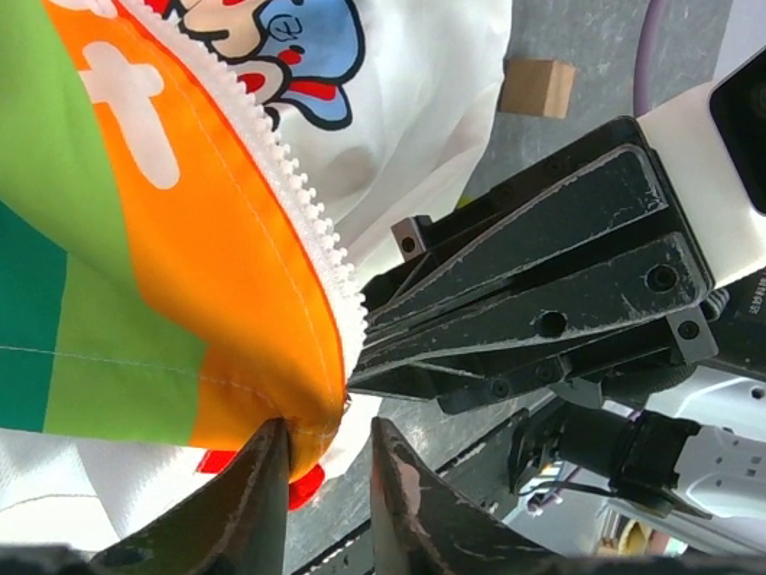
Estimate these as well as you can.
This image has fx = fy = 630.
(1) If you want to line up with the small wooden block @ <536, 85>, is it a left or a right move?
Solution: right
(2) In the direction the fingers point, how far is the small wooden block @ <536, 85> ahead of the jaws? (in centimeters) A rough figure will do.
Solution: 26
